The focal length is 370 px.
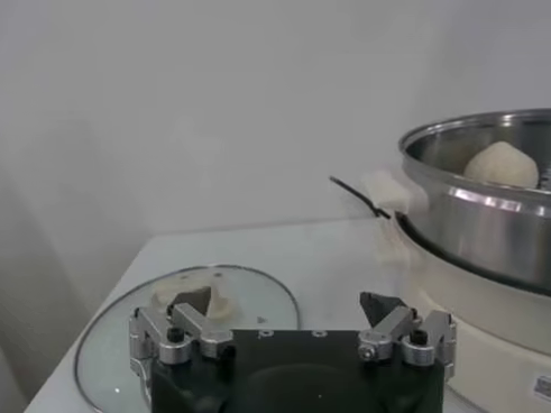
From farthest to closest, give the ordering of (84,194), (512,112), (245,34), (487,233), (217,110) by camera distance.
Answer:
1. (84,194)
2. (217,110)
3. (245,34)
4. (512,112)
5. (487,233)

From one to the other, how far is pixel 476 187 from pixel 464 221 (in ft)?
0.095

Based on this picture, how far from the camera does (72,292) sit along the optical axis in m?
0.794

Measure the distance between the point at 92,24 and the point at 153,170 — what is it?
0.253m

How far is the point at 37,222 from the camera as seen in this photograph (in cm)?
72.2

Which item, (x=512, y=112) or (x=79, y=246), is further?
(x=79, y=246)

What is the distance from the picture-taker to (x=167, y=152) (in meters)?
0.667

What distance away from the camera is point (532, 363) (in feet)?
0.910

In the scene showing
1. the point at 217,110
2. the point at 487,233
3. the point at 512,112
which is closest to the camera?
the point at 487,233

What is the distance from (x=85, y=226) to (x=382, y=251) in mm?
609

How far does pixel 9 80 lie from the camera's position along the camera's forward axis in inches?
23.99

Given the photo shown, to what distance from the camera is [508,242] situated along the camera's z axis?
0.254 m

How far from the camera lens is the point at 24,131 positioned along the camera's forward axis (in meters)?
0.647

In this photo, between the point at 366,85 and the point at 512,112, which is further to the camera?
the point at 366,85

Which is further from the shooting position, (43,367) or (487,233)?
(43,367)

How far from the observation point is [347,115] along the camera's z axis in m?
0.638

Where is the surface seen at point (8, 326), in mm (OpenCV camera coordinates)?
(-622, 278, 836)

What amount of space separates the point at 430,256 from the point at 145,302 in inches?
16.04

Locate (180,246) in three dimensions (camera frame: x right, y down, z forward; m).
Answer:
(-0.180, 0.075, 0.691)

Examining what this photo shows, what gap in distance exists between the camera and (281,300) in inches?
20.37

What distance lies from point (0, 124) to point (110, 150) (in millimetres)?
195

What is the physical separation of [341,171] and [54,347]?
786 millimetres

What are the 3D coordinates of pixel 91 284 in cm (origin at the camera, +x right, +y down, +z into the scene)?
(-39.9, 16.8, 78.6)
